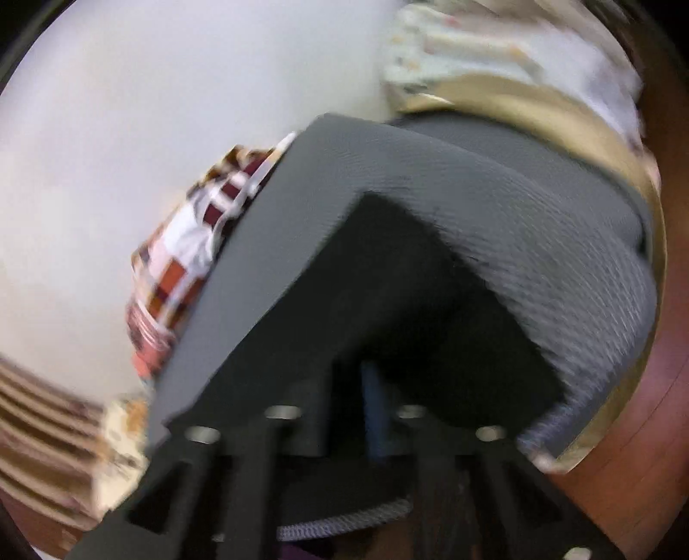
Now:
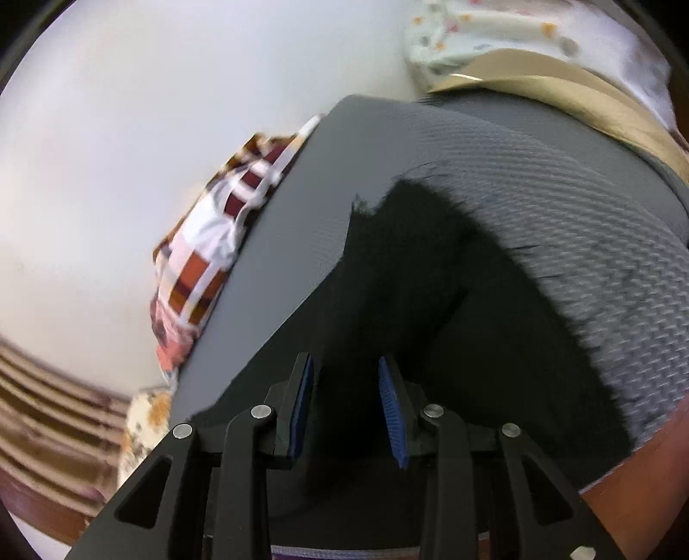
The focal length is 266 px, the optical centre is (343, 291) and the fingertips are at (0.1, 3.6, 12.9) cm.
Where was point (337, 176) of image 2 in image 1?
[310, 192]
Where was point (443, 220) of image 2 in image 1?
[403, 232]
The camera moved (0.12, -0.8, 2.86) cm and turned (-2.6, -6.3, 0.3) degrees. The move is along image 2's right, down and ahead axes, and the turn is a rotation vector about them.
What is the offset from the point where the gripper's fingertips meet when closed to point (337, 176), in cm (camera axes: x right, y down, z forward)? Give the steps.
Match in image 1: (310, 192)
Lens distortion: small
Without the rotation = (310, 192) rotated by (2.6, 6.3, -0.3) degrees = (339, 179)
Disparity in y = 179 - 176 = 3 px, too small to triangulate
Depth ≈ 28.8 cm
Right of the camera ≈ -0.7 cm
Down from the camera ≈ -13.3 cm
Offset = (right, down, depth) - fingertips = (-0.7, -13.3, 28.8) - (0.1, 3.6, 12.9) = (-0.8, -16.9, 15.9) cm
Between the fingers? no
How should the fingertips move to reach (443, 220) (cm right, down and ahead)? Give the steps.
Match in image 1: (403, 232)
Lens distortion: too large to triangulate
Depth ≈ 13.7 cm
Right of the camera ≈ 5.6 cm
Down from the camera ≈ -4.0 cm
Offset = (right, down, depth) - fingertips = (5.6, -4.0, 13.7) - (0.1, 3.6, 12.9) = (5.5, -7.6, 0.8) cm
Between the fingers? no
